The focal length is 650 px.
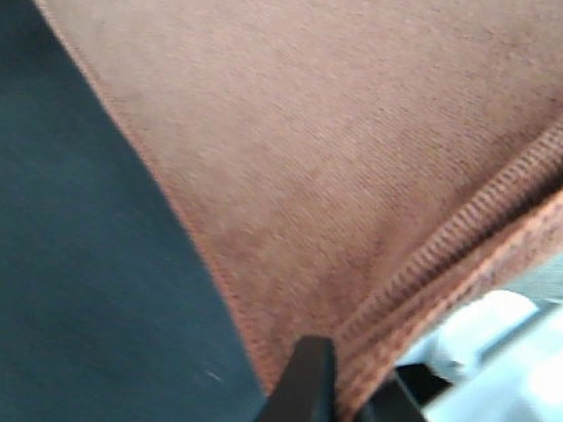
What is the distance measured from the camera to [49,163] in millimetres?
361

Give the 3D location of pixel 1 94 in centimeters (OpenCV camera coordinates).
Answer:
(-14.6, -6.1, 36.0)

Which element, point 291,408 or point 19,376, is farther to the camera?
point 19,376

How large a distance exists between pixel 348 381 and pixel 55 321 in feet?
0.943

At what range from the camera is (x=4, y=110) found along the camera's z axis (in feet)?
1.180

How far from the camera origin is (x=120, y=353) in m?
0.359

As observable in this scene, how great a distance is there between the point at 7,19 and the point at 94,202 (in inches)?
4.21

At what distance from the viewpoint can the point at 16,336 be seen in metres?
0.350

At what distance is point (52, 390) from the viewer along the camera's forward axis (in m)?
0.351

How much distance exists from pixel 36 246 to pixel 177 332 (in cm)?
8.6

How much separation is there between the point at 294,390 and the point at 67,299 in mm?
286

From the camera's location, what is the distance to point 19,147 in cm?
35.9

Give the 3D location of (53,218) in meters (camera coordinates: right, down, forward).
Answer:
(-0.120, 0.004, 0.359)

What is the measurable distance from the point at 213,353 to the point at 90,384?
64 mm

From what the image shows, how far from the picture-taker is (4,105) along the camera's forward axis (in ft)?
1.181

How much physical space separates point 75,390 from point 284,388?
286 millimetres

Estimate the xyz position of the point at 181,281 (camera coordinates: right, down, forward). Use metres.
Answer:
(-0.055, 0.039, 0.369)

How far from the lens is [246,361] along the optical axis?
37.2 cm

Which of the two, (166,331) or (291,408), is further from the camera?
(166,331)

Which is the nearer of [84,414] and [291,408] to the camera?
[291,408]

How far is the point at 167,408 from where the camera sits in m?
0.361
